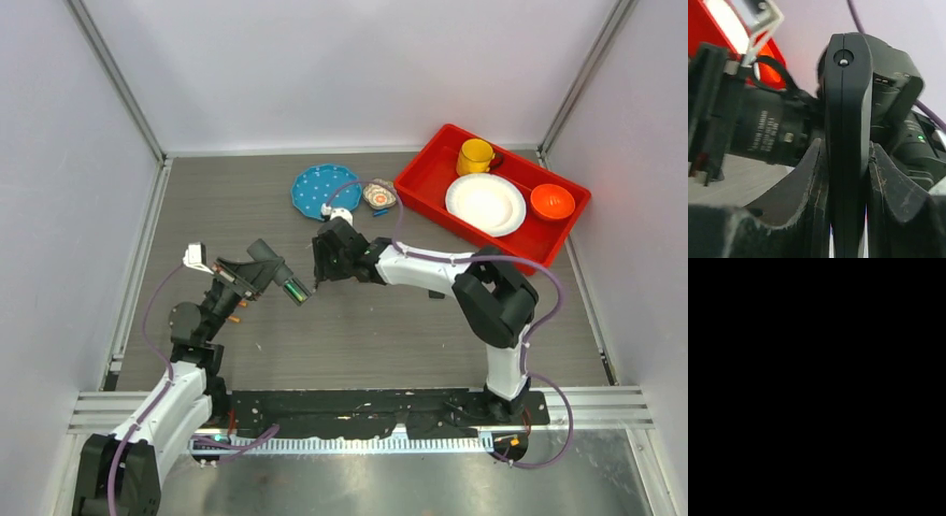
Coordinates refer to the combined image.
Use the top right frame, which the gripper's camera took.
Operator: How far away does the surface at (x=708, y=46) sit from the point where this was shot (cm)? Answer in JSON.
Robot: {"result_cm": 22}
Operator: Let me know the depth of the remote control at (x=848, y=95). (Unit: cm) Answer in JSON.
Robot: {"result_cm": 9}
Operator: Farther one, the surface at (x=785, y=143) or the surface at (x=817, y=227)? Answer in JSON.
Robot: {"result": "surface at (x=785, y=143)"}
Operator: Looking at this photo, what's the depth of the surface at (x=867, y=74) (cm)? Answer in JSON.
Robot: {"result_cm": 9}
